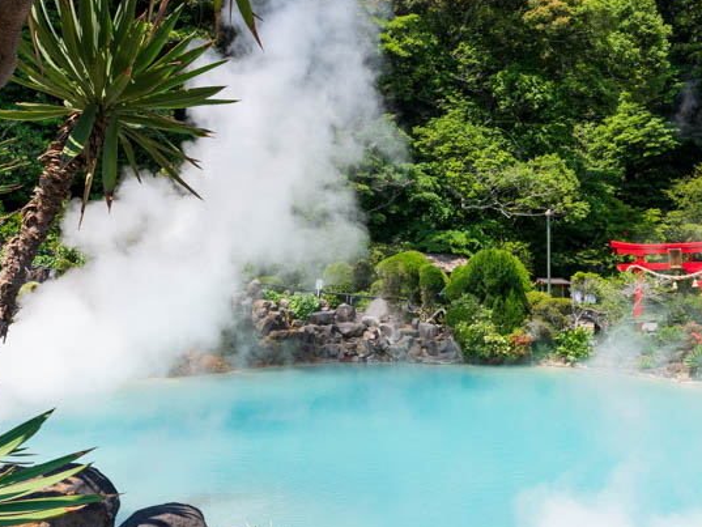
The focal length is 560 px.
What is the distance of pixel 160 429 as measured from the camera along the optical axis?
7620mm

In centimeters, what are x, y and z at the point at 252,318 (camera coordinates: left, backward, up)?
(221, -1263, -127)

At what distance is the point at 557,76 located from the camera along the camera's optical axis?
67.9 feet

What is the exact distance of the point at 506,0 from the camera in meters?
20.2

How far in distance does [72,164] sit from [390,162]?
631 inches

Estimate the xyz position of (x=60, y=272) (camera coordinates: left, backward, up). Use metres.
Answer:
(5.98, -11.64, -0.22)

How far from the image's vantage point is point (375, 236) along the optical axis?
60.7 ft

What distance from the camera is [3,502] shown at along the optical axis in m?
1.54

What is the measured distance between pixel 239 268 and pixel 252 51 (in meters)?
7.67

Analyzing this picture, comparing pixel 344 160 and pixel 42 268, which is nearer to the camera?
pixel 42 268

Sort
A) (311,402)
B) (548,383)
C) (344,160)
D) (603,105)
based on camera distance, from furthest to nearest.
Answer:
(603,105) > (344,160) > (548,383) > (311,402)

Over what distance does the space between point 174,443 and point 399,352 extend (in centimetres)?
715

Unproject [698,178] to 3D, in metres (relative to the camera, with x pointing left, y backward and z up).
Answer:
(-10.85, -17.50, 2.61)

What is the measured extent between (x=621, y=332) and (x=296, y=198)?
30.0 ft

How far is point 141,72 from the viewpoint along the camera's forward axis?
2.78 m

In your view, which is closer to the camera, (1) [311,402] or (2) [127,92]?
(2) [127,92]

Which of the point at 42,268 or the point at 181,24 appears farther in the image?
the point at 181,24

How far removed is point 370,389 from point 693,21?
18842 millimetres

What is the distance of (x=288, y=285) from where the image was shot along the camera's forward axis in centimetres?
1435

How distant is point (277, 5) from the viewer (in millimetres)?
17817

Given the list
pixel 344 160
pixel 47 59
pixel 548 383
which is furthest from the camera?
pixel 344 160

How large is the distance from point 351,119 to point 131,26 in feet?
51.9

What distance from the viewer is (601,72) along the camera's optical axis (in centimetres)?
2068
